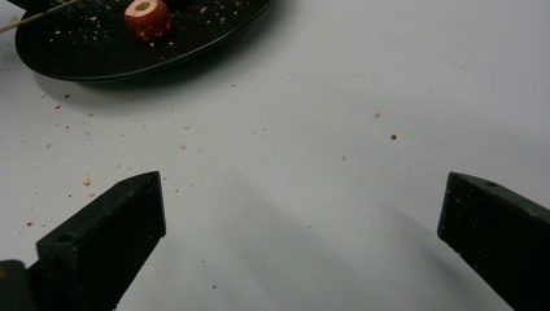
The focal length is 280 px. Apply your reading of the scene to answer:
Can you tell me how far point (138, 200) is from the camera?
74mm

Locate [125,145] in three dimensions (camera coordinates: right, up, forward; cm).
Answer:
(-8.4, 0.5, 15.7)

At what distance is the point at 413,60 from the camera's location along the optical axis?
161 mm

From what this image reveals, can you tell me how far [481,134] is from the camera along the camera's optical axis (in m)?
0.129

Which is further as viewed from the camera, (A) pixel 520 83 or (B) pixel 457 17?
(B) pixel 457 17

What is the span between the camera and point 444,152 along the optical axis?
0.126m

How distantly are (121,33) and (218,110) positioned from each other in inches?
4.46

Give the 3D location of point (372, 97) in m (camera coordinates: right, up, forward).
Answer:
(0.053, 0.031, 0.150)

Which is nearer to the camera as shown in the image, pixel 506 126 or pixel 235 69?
pixel 506 126

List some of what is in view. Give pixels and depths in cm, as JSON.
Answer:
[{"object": "plate", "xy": [96, 52], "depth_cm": 19.2}]

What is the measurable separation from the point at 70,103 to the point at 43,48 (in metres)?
0.046

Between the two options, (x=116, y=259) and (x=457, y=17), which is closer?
(x=116, y=259)

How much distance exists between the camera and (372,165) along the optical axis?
128mm

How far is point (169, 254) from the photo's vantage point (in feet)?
0.391

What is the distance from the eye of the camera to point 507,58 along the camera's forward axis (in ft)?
0.496

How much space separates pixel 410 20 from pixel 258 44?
3.95 inches

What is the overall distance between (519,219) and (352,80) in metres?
0.113

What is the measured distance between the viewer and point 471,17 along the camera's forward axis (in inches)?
6.85
